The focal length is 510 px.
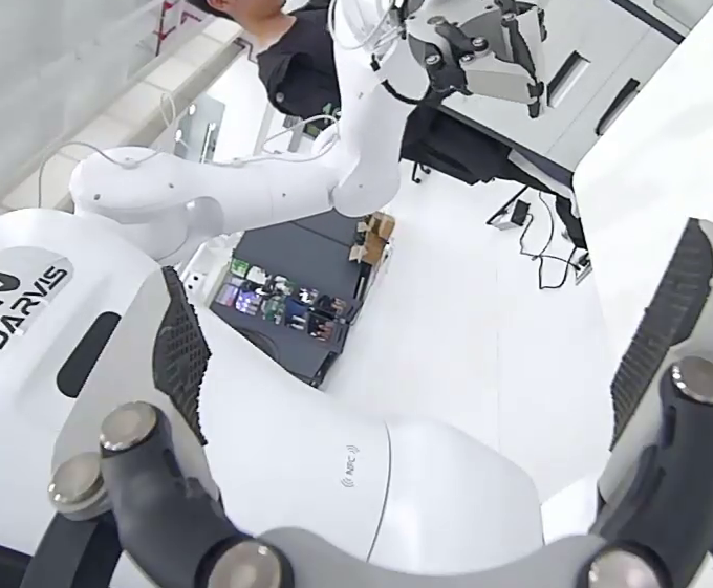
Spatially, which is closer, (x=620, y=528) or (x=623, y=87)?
(x=620, y=528)

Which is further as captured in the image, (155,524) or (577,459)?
(577,459)

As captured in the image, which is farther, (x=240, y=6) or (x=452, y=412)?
(x=452, y=412)

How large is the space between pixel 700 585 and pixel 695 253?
1.301 ft

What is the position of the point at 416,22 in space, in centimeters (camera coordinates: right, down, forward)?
(3.7, -19.0, 33.1)

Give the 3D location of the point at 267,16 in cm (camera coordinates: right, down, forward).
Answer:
(-21.9, -64.5, 114.7)

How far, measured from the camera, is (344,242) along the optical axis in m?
4.985

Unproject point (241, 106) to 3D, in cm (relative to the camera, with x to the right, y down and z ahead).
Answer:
(-144.5, -228.6, 619.5)

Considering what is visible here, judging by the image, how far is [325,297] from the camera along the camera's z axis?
517.1 cm

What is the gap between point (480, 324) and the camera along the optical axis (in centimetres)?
270.0

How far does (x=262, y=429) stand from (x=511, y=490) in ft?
0.871

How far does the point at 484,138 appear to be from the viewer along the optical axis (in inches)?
45.31

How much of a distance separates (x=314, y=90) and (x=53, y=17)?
5430mm

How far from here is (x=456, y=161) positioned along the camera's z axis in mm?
1203

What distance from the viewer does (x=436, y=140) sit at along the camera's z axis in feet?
3.837

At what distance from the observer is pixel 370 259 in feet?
15.904

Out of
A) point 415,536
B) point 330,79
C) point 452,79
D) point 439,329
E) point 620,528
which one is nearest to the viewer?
point 620,528

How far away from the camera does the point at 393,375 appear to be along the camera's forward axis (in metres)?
3.690

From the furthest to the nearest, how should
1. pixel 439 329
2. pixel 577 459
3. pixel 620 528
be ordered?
pixel 439 329, pixel 577 459, pixel 620 528

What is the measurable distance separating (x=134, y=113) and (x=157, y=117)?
0.241m

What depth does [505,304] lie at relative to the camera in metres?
2.501

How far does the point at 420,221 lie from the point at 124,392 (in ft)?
14.588

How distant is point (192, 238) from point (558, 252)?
1950mm
